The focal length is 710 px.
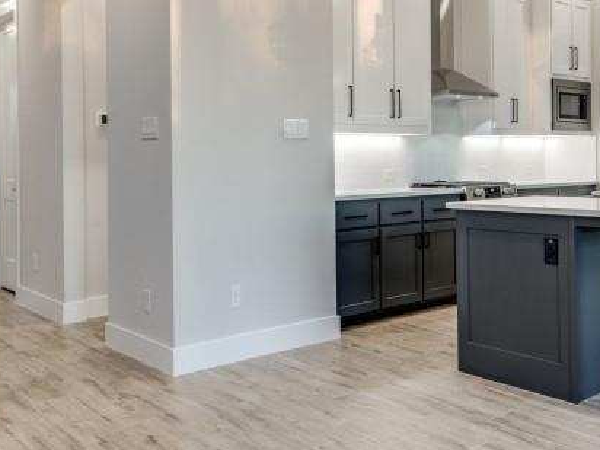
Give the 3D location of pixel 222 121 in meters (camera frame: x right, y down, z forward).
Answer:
(-0.45, -0.61, 4.04)

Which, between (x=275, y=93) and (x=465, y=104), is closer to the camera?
(x=275, y=93)

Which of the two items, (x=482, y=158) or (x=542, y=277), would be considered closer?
(x=542, y=277)

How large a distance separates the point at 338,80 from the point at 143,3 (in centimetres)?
146

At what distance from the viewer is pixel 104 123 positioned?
5359mm

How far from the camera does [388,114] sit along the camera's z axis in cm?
520

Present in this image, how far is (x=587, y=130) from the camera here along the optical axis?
6873 millimetres

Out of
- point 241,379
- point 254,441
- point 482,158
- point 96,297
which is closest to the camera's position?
point 254,441

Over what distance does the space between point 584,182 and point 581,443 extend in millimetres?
4230

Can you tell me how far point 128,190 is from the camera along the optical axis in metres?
4.32

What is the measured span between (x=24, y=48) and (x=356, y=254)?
3.20 m

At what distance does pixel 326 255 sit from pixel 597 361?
5.73ft

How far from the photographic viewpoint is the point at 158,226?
4054 mm

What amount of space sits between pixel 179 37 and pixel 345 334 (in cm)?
223

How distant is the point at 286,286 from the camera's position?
14.5 ft

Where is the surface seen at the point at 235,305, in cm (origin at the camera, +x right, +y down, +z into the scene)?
(-38, 45, 420)

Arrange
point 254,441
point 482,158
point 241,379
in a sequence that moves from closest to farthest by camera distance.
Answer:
point 254,441 < point 241,379 < point 482,158

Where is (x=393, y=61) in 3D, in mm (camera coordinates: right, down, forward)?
(711, -1247, 5230)

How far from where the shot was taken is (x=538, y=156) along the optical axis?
7.09 metres

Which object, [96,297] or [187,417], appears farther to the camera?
[96,297]

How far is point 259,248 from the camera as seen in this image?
14.0ft

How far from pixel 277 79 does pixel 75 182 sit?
1.92m

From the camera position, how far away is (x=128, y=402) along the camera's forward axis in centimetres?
358
